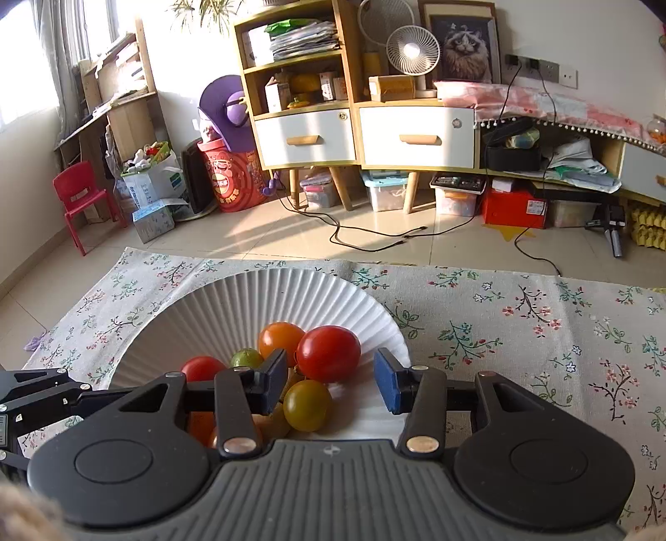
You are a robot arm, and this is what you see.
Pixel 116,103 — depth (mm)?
1087 millimetres
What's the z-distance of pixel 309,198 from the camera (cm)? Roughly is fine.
116 centimetres
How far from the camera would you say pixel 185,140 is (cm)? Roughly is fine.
141 centimetres
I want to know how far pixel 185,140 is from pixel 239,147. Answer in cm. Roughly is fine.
58 centimetres
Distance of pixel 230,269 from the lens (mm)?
335 millimetres
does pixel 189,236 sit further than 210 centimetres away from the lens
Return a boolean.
false
